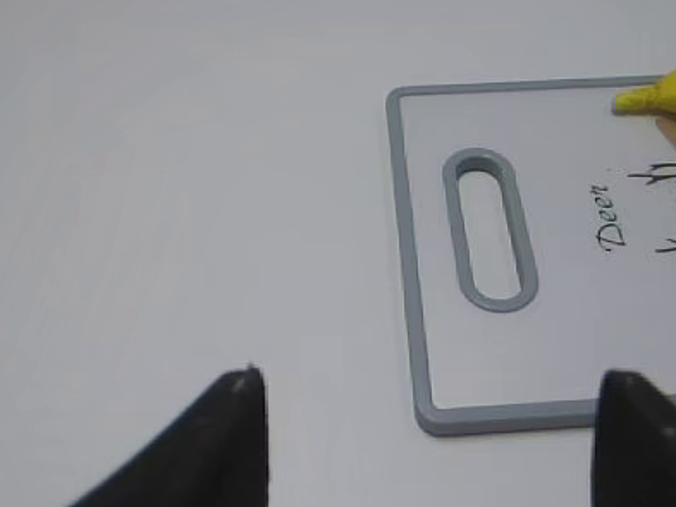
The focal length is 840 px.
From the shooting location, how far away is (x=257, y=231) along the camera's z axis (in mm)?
453

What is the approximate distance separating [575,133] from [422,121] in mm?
90

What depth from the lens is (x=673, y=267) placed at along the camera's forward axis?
1.358ft

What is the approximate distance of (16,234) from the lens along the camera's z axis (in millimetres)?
463

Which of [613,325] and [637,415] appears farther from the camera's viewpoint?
[613,325]

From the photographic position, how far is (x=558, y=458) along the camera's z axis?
1.185 ft

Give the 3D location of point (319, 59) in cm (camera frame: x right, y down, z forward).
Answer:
(-1.2, -12.6, 54.3)

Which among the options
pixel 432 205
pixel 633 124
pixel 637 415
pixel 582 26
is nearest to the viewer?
pixel 637 415

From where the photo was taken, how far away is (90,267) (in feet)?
1.460

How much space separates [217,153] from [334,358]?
15.7 centimetres

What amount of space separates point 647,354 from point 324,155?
21.0 cm

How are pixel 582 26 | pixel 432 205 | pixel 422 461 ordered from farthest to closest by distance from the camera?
pixel 582 26 → pixel 432 205 → pixel 422 461

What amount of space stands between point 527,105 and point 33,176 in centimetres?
28.6

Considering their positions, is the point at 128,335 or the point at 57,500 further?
the point at 128,335

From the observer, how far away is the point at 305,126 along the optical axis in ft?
1.652

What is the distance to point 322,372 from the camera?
1.299 ft

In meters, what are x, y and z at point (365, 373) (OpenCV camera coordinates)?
(0.013, 0.056, 0.394)

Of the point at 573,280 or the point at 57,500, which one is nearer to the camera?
the point at 57,500

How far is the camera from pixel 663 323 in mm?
393

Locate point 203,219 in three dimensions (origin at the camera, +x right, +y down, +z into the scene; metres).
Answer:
(-0.072, -0.019, 0.461)

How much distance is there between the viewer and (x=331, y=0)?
1.917 ft

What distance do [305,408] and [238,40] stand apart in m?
0.278

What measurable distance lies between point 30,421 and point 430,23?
34.6 cm
